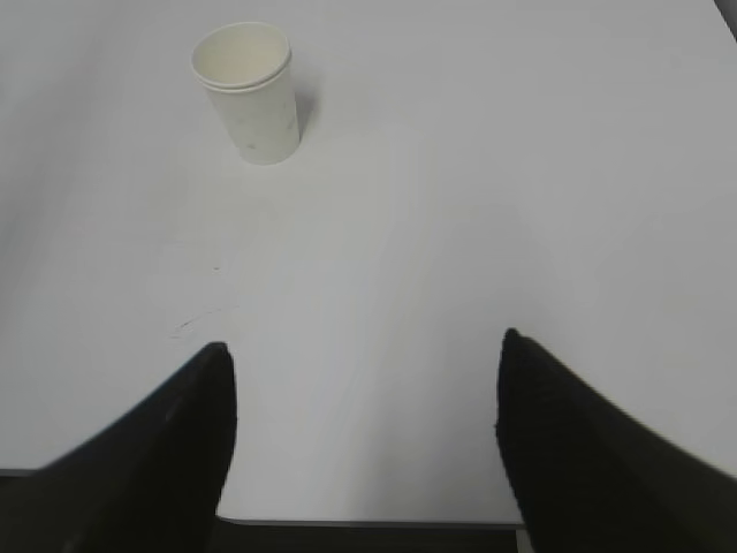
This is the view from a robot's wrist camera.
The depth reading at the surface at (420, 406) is 33 cm.
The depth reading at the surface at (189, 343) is 37 cm.
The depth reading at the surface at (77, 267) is 41 cm.
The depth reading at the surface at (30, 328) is 39 cm.
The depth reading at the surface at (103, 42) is 57 cm.
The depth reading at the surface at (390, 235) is 41 cm.
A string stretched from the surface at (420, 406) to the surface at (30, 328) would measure 27 cm.
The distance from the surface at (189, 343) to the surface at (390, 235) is 16 cm.
